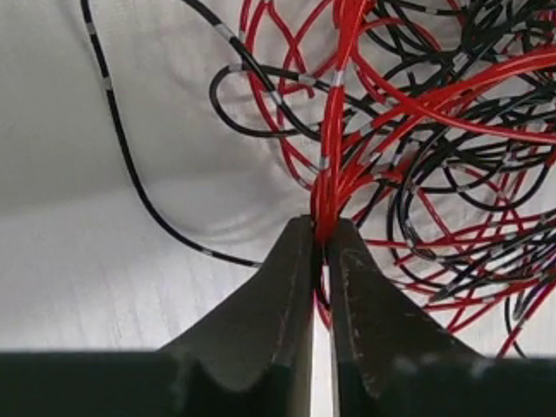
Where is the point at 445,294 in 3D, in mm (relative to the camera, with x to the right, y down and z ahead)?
(44, 24, 183)

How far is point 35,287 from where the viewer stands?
0.469ft

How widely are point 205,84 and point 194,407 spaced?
0.109 meters

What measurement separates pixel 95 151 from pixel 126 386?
0.110 meters

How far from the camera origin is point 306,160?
0.508ft

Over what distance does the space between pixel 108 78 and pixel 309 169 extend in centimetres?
5.1

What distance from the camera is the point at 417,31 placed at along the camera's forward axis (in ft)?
0.494

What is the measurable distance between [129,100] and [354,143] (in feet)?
0.158

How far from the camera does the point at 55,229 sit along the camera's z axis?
0.458ft

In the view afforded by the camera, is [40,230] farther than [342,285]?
Yes

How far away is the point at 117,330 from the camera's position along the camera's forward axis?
15.5cm

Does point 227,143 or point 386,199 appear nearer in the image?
point 227,143

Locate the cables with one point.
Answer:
(496, 60)

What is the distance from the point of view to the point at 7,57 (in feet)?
0.404

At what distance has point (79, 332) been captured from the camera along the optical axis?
0.151m

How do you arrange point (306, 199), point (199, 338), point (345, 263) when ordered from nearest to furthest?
point (199, 338) < point (345, 263) < point (306, 199)

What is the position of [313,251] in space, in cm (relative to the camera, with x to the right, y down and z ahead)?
(0.6, 0.8, 12.9)

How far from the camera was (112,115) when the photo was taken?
13.5cm
